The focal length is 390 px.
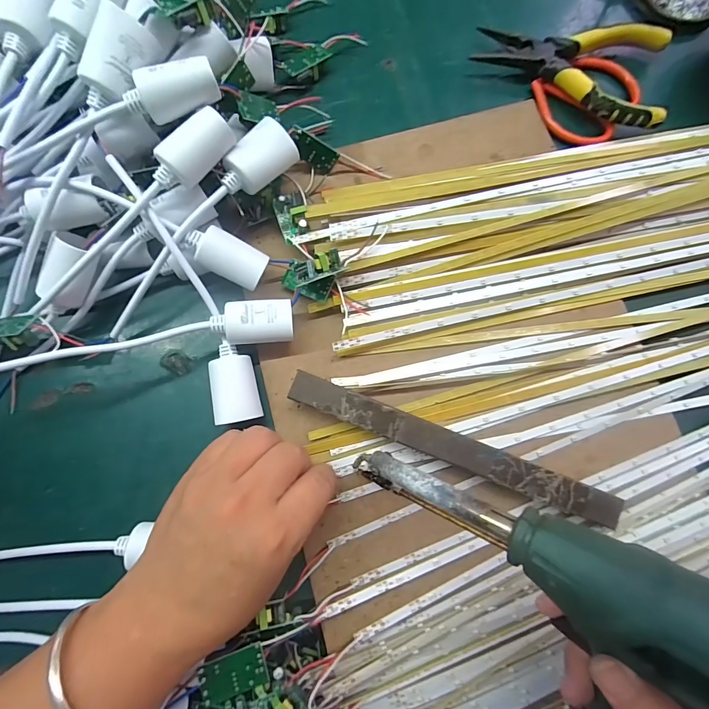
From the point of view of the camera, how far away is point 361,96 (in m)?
0.320

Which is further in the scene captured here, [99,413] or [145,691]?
[99,413]

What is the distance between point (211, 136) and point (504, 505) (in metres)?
0.293

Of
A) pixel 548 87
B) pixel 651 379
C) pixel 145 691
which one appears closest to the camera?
pixel 145 691

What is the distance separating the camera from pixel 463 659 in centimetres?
23.4

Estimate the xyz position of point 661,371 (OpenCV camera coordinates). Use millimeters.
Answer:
(212, 12, 266)

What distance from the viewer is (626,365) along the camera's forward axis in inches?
10.51

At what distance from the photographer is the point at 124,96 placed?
218 mm

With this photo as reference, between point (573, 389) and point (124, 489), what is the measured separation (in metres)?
0.314

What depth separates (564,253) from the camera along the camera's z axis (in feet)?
0.911

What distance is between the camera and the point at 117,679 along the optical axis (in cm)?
17.0

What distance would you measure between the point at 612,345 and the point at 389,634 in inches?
9.49

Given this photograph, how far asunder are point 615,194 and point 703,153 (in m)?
0.076

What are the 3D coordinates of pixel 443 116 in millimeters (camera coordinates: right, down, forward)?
(72, -193, 312)

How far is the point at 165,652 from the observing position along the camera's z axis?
178 mm

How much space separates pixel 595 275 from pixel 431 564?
0.748 feet

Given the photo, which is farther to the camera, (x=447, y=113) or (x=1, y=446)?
(x=447, y=113)

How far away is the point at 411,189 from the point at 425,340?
11.1cm

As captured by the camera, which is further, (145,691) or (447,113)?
(447,113)

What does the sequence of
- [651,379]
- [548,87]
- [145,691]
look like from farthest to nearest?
[548,87] → [651,379] → [145,691]

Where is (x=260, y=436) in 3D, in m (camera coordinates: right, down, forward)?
(-0.052, 0.045, 0.214)

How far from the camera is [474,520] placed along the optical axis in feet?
0.617

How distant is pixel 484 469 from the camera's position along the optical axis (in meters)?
0.242
